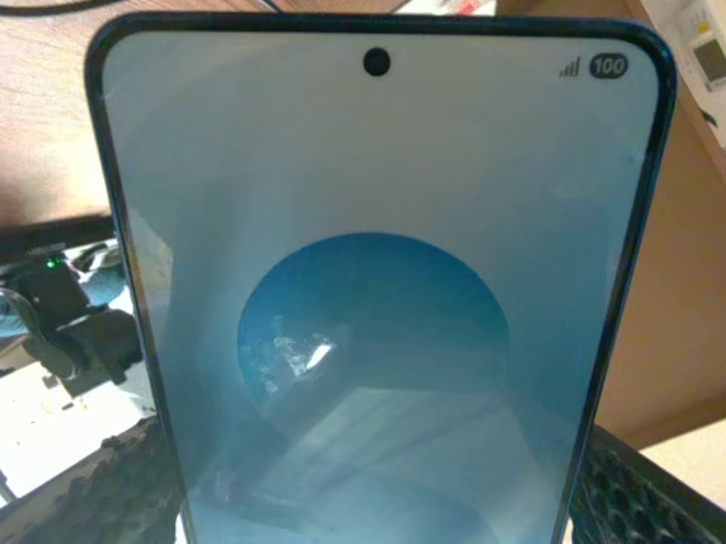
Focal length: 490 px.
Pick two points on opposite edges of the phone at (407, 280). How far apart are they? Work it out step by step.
Physical span ≈ 7.6 cm
Edges: (129, 277), (626, 284)
Span in the image = √((626 - 129)² + (284 - 277)²) = 497 px
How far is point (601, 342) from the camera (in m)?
0.078
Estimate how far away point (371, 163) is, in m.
0.067
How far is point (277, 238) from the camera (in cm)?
7.2
